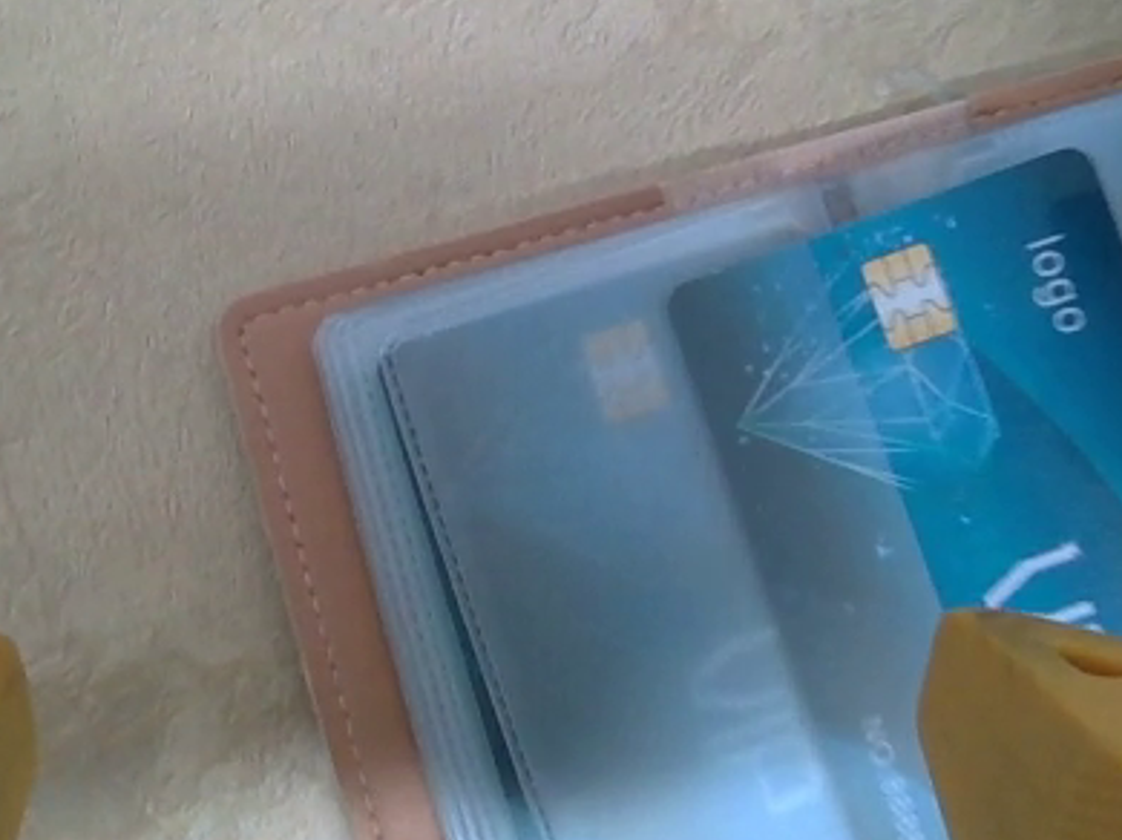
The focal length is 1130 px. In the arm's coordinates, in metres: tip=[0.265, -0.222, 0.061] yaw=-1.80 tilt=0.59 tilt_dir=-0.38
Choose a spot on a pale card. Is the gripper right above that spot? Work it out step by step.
Pale card: at (556, 556)
Where the gripper would land: (434, 600)
Gap right in the picture ≈ 0.014 m
Gap up in the picture ≈ 0.004 m
Picture right, in the arm's axes = (cos(yaw), sin(yaw)) = (cos(-1.80), sin(-1.80)) = (-0.227, -0.974)
Picture up, in the arm's axes = (-sin(yaw), cos(yaw)) = (0.974, -0.227)
Move = gap right × picture right + gap up × picture up = 0.014 × (-0.227, -0.974) + 0.004 × (0.974, -0.227) = (0.001, -0.015) m
New position = tip + move = (0.265, -0.222) + (0.001, -0.015) = (0.266, -0.237) m
Length of the move = √(0.001² + (-0.015)²) = 0.015 m
Lined up (within 0.02 m)? 0.015 < 0.02, so yes
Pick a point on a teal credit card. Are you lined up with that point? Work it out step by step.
Teal credit card: at (988, 441)
Where the gripper would land: (434, 600)
Gap right in the picture ≈ 0.065 m
Gap up in the picture ≈ 0.018 m
Picture right, in the arm's axes = (cos(yaw), sin(yaw)) = (cos(-1.80), sin(-1.80)) = (-0.227, -0.974)
Picture up, in the arm's axes = (-sin(yaw), cos(yaw)) = (0.974, -0.227)
Move = gap right × picture right + gap up × picture up = 0.065 × (-0.227, -0.974) + 0.018 × (0.974, -0.227) = (0.003, -0.067) m
New position = tip + move = (0.265, -0.222) + (0.003, -0.067) = (0.268, -0.289) m
Length of the move = √(0.003² + (-0.067)²) = 0.067 m
Lined up (within 0.02 m)? 0.067 ≥ 0.02, so no
